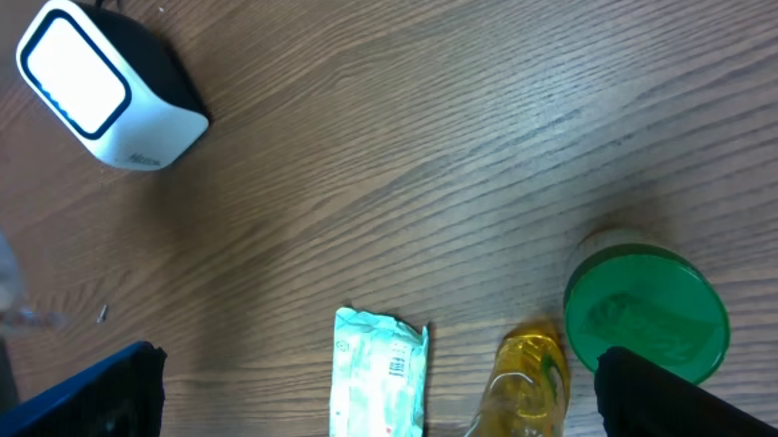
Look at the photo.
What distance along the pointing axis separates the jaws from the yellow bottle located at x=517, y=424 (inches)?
2.9 in.
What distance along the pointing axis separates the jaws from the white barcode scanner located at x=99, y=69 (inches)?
10.6 in.
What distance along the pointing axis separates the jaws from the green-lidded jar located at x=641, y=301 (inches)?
3.4 in.
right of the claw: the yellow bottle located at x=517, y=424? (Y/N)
Y.
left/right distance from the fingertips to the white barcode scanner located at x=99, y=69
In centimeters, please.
22.5 cm left.
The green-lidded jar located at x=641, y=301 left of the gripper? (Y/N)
N.
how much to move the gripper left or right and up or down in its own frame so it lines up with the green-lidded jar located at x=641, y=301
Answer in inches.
4.4 in right, 1.8 in down.
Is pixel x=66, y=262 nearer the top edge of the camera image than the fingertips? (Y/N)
Y.
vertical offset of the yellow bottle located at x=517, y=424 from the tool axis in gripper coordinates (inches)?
4.4 in down.
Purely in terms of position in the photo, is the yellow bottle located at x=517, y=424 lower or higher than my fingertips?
Lower.
